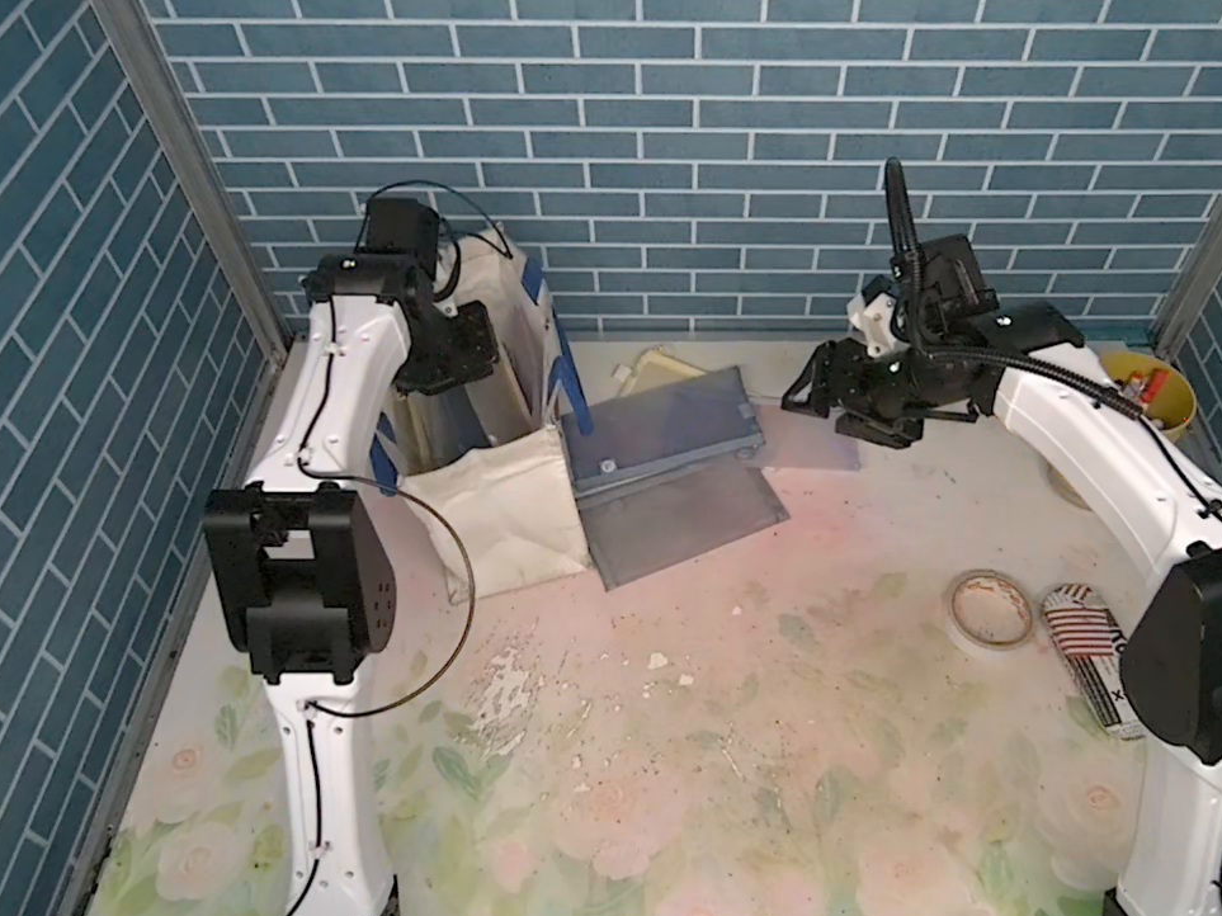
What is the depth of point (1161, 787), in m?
0.596
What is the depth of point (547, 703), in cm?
92.0
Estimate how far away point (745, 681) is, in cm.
93.4
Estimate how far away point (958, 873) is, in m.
0.824
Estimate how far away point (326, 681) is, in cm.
60.8
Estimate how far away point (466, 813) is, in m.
0.852
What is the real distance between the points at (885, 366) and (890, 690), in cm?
35.2
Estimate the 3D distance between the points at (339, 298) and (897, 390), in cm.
44.2
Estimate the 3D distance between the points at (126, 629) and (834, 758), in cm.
71.9
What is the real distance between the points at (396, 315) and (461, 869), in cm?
49.0
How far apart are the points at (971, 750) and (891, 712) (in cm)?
8.1
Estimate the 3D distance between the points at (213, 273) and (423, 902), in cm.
76.0
